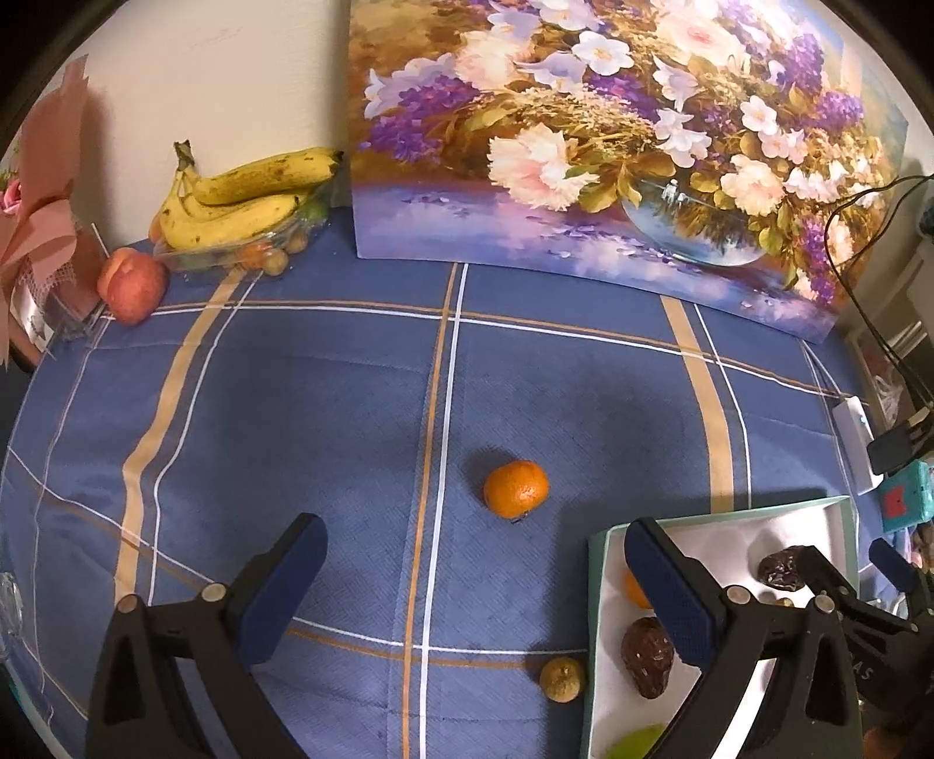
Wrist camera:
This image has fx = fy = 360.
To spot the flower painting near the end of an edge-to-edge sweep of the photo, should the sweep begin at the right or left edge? left
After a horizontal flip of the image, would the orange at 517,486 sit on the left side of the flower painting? no
